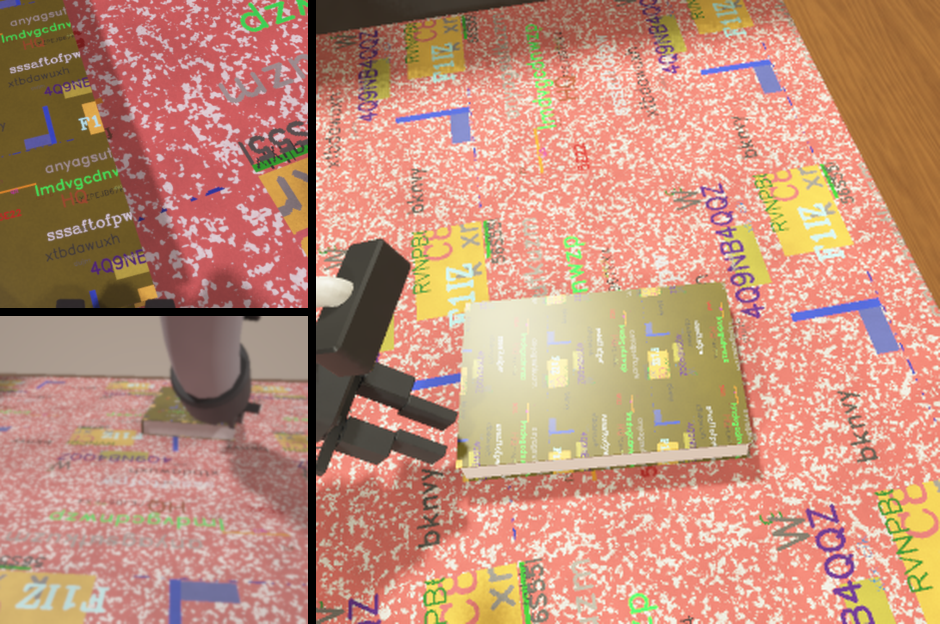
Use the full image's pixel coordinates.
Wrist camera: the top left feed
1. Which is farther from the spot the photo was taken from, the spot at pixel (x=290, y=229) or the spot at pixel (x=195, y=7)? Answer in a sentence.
Between the spot at pixel (x=195, y=7) and the spot at pixel (x=290, y=229), the one that lies farther from the camera is the spot at pixel (x=195, y=7).
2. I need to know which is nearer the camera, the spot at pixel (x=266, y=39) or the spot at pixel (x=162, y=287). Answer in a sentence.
Measured from the camera, the closer of the spot at pixel (x=266, y=39) and the spot at pixel (x=162, y=287) is the spot at pixel (x=162, y=287).
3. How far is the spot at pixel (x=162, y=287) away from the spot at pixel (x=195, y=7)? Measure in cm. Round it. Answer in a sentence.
The segment joining the spot at pixel (x=162, y=287) and the spot at pixel (x=195, y=7) has a length of 13 cm.
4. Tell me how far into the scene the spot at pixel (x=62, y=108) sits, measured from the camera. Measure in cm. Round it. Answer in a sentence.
The image puts the spot at pixel (x=62, y=108) at a depth of 14 cm.
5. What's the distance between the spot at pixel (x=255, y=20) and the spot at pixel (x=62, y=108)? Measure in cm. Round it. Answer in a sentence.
The straight-line distance between the spot at pixel (x=255, y=20) and the spot at pixel (x=62, y=108) is 10 cm.
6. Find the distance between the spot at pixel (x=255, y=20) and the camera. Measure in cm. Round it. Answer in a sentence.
The spot at pixel (x=255, y=20) has a depth from the camera of 20 cm.
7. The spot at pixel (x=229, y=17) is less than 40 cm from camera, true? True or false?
true
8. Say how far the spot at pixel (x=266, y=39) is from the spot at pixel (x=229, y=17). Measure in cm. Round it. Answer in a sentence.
Going straight from the spot at pixel (x=266, y=39) to the spot at pixel (x=229, y=17) covers 2 cm.
